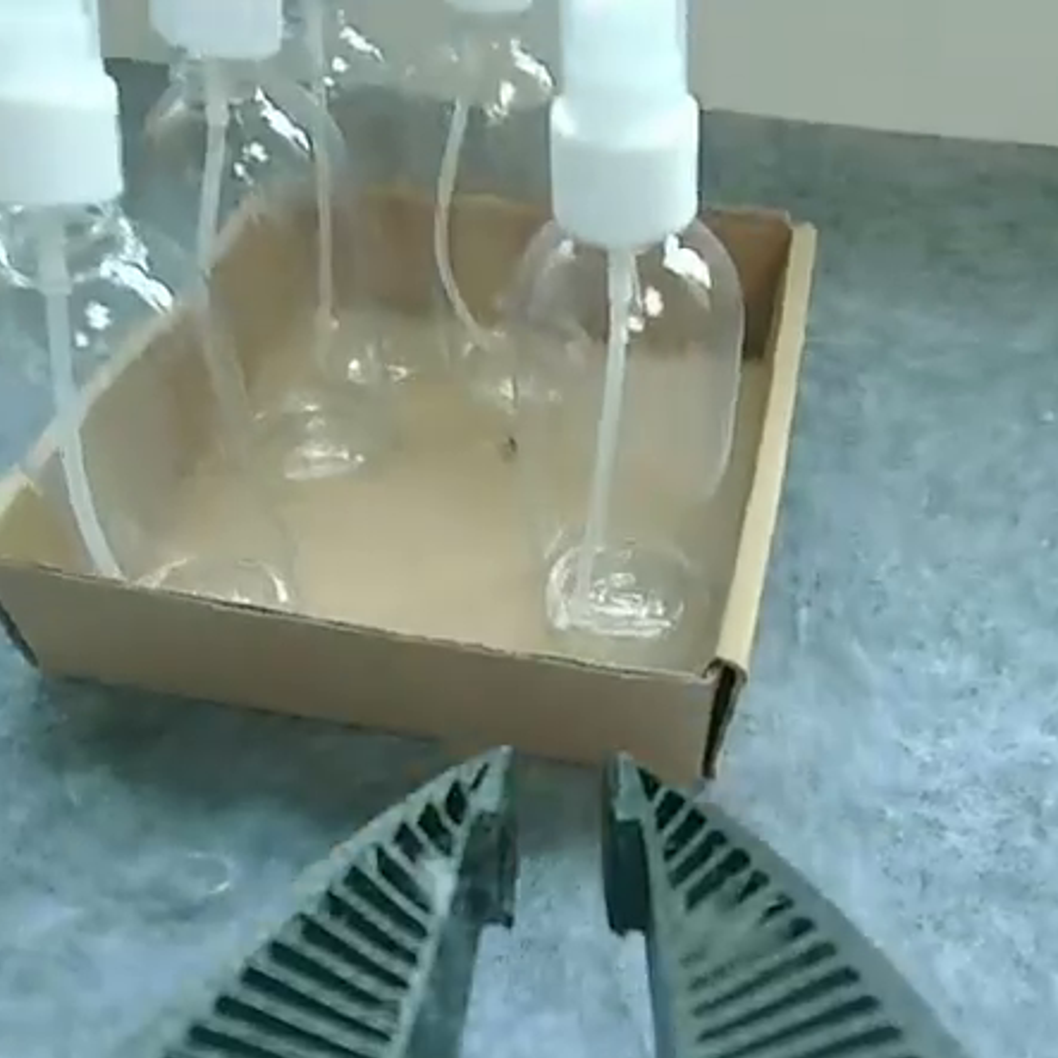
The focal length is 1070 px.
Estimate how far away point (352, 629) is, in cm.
19.4
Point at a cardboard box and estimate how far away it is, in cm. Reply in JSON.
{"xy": [440, 674], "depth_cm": 19.9}
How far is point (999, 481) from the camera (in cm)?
27.9
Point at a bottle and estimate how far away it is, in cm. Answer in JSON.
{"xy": [626, 316], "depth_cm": 18.2}
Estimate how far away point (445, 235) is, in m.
0.303
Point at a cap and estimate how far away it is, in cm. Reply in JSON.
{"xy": [32, 96], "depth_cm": 15.1}
